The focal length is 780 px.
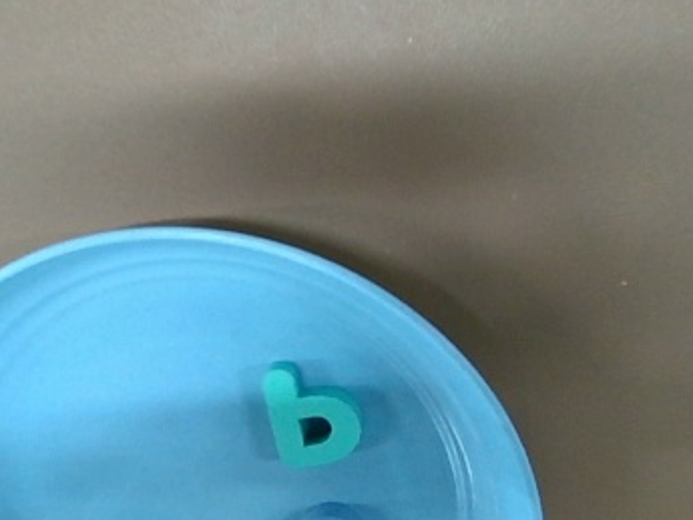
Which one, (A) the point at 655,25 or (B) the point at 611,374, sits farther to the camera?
(B) the point at 611,374

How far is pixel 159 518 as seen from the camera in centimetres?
23.6

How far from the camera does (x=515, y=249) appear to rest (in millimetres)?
216

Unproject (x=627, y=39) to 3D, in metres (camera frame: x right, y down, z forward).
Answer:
(0.068, -0.054, 0.201)

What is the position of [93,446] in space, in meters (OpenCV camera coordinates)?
(-0.078, 0.057, 0.230)

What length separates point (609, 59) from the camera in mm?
202

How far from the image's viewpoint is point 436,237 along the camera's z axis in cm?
21.5

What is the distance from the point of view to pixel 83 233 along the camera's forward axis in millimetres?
218

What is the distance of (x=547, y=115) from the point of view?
8.11 inches

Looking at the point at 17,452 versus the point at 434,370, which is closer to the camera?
the point at 434,370

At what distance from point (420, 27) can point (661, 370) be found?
116mm

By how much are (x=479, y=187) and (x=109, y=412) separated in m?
0.12

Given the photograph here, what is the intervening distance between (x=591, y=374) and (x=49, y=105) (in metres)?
0.17

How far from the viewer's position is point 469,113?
20.6 cm

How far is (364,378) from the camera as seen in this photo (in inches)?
8.63

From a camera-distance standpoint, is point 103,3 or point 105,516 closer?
point 103,3

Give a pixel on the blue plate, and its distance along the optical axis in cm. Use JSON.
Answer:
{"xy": [29, 426], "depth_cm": 22.7}

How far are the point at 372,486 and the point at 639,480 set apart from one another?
0.08 meters
